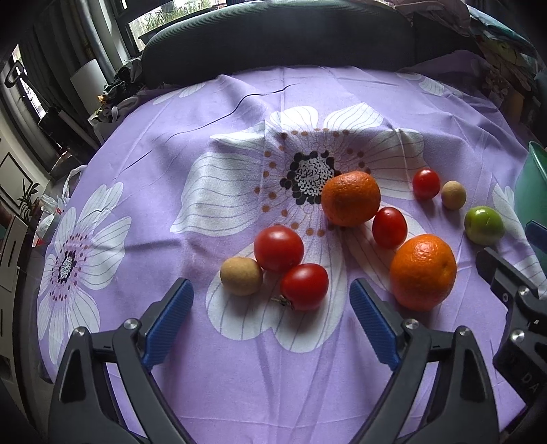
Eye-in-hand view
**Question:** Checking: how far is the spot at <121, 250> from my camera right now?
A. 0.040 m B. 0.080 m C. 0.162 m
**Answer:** C

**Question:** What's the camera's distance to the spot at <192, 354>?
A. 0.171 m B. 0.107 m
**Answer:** B

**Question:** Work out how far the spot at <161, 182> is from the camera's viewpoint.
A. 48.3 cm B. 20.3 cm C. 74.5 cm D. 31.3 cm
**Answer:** B

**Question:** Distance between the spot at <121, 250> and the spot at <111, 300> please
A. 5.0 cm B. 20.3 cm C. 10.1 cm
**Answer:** A

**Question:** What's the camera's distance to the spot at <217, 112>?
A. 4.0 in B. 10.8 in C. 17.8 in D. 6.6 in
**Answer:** B

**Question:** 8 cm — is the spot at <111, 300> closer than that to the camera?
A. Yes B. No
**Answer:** B

